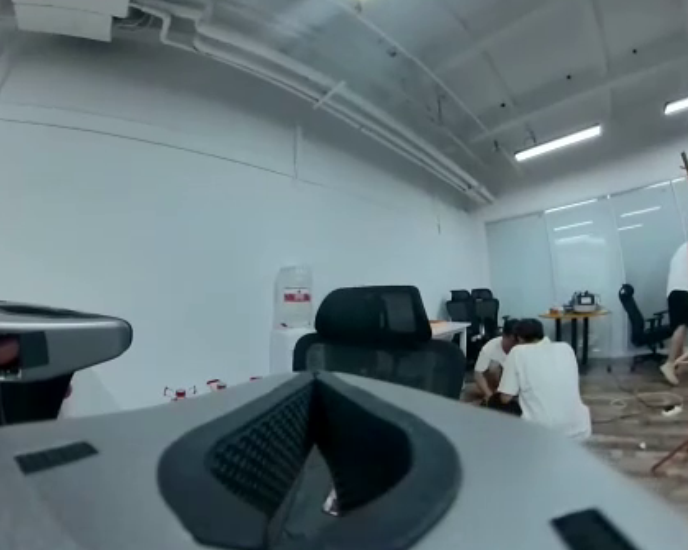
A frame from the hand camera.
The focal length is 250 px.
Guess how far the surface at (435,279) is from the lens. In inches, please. 124.0
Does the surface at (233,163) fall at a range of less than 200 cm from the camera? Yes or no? yes
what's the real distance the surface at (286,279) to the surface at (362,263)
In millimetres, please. 905
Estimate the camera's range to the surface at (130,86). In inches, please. 42.8
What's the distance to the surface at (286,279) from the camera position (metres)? 1.646
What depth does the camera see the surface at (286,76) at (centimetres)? 146.4
